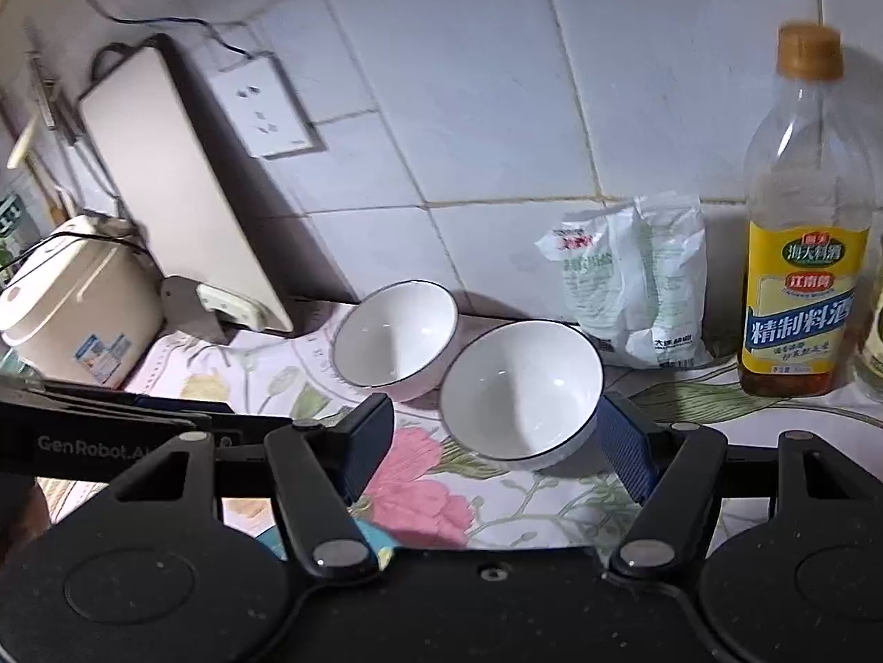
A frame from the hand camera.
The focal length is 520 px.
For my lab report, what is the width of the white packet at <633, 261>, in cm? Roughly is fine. Somewhere near 10 cm.
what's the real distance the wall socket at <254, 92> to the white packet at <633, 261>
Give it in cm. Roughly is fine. My estimate is 33 cm.
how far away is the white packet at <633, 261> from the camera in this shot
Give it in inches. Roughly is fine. Maybe 13 in.
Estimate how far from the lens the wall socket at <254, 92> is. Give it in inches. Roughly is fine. Depth: 15 in.
